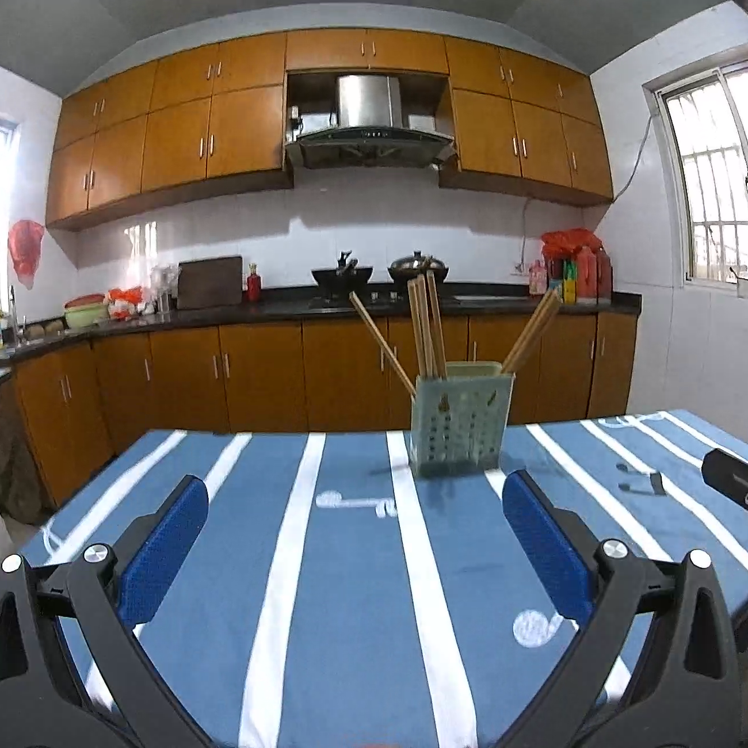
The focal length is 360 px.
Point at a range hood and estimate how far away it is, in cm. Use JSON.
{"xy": [371, 133], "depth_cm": 146.1}
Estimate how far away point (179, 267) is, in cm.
193.5
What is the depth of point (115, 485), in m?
0.421
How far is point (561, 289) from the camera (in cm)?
196.1
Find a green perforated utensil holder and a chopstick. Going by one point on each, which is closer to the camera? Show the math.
Green perforated utensil holder: at (460, 411), depth ≈ 44.6 cm
Chopstick: at (550, 305), depth ≈ 38.7 cm
Depths: 38.7 < 44.6
Answer: chopstick
